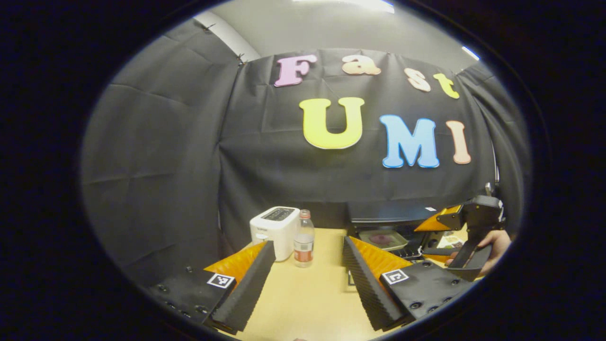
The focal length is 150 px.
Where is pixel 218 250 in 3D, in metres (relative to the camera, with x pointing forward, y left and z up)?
(0.682, 0.497, -0.516)

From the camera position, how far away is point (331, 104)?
76.5 centimetres

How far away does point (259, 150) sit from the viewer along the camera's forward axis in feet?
2.62

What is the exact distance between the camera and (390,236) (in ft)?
1.54

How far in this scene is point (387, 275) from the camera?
61mm

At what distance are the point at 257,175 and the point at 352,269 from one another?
2.526ft

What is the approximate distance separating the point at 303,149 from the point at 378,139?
15.82 inches

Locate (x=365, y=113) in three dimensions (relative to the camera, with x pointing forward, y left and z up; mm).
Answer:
(723, -342, 372)

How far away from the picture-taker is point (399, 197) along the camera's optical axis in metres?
0.66

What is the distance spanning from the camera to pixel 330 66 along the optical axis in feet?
2.61

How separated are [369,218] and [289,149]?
547mm

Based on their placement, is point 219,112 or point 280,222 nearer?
point 280,222

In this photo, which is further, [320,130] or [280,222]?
[320,130]

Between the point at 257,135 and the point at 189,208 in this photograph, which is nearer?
the point at 189,208

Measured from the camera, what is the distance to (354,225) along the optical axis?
393mm

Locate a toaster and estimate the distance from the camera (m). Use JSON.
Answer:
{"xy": [275, 230], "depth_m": 0.434}

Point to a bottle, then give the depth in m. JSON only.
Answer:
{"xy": [304, 238], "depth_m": 0.411}

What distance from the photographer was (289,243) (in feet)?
1.58

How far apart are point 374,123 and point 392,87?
1.178 ft
